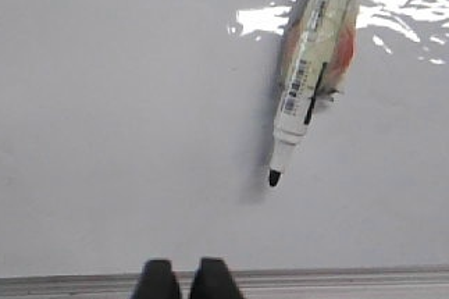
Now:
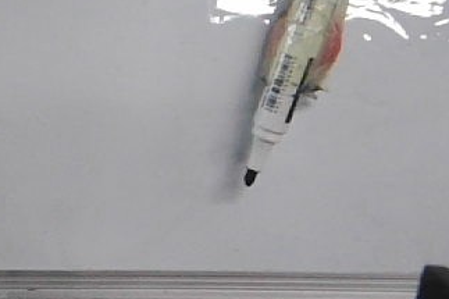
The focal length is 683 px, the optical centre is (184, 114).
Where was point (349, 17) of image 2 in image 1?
[360, 23]
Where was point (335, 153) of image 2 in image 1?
[355, 153]
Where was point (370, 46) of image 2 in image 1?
[382, 50]
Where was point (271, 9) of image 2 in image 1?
[285, 19]
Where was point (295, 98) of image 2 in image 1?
[312, 100]
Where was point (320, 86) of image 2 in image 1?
[336, 89]
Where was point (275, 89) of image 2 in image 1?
[293, 93]
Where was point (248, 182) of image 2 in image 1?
[272, 183]
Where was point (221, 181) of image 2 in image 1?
[246, 183]
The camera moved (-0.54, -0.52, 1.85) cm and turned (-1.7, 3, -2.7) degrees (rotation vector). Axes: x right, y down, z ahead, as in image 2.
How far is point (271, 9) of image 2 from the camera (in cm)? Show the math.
In image 1: (285, 19)
Lens distortion: small
Corrected for the turn = (285, 19) rotated by (1.7, -3, 2.7) degrees = (254, 3)
Disparity in x = 254 - 271 = -17 px
Pixels from centre = 254 - 184 = 70 px
Depth = (focal length * move right - pixels from centre * move ahead) / disparity = (683 * (-0.54) - 70 * 1.85) / (-17) = (-368.82 - 129.5) / (-17) = -498.32 / (-17) = 29.3 cm
